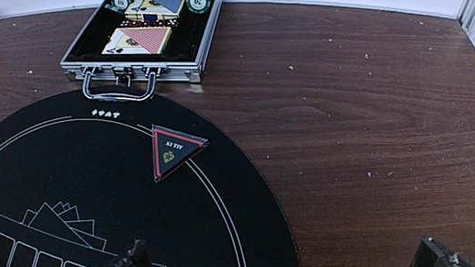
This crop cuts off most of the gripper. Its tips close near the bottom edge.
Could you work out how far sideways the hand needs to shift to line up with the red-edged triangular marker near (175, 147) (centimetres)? 11.1 cm to the left
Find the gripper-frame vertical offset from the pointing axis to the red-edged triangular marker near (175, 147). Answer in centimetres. 8.3 cm down
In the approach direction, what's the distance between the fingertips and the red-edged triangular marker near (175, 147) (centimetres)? 20.0 cm
